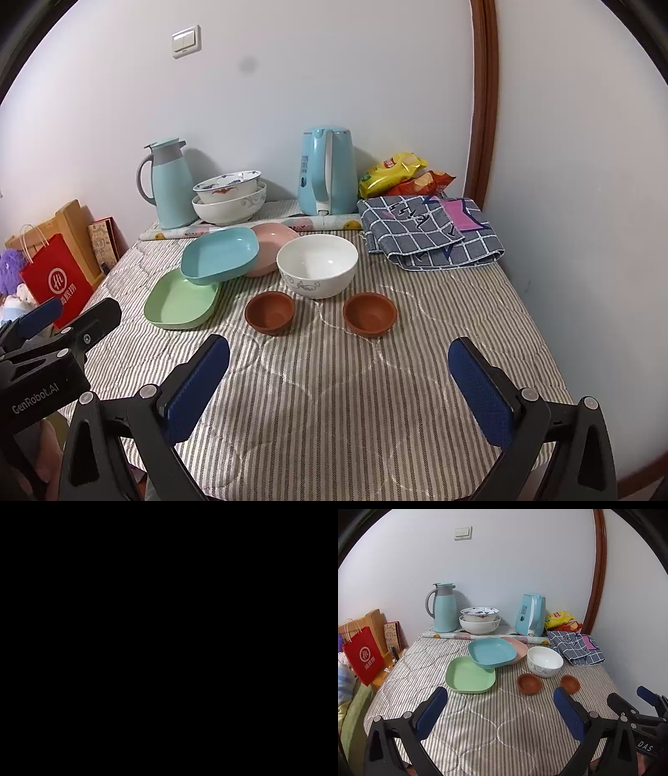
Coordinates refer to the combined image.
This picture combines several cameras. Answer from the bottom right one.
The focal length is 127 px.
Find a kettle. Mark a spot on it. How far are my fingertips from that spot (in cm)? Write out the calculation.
Where the fingertips would meet: at (500, 685), depth ≈ 13.1 cm
Kettle: at (530, 615), depth ≈ 53.5 cm
Forward = object depth - fingertip depth = 53.5 - 13.1 = 40.4 cm
Right of the fingertips ≈ 13.1 cm
Down from the fingertips ≈ -19.8 cm
Straight-line distance = √(forward² + right² + down²) = √(40.4² + 13.1² + (-19.8)²) = 46.9 cm
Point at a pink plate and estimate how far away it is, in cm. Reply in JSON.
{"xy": [520, 646], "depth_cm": 50.0}
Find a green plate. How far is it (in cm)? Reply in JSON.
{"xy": [470, 675], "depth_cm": 37.9}
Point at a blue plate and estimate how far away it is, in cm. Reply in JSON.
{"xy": [492, 652], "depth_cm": 42.8}
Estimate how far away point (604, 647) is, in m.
0.572
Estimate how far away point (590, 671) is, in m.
0.430
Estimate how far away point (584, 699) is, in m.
0.322
